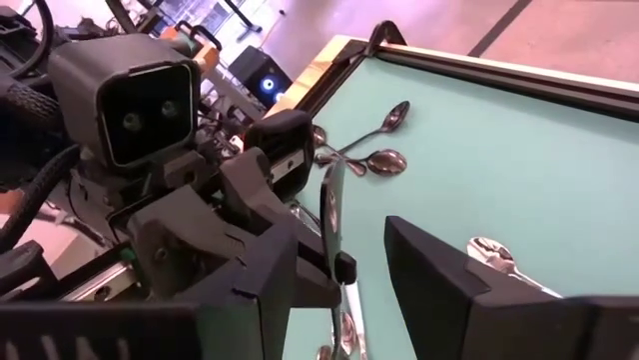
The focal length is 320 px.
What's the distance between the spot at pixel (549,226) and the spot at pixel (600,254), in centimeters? 4.1 cm
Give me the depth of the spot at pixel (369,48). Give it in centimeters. 57.5 cm
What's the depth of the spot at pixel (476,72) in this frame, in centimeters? 42.3 cm
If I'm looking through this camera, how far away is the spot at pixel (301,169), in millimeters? 226 mm
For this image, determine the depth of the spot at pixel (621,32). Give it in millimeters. 1174 mm
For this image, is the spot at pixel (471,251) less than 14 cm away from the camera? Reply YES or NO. NO
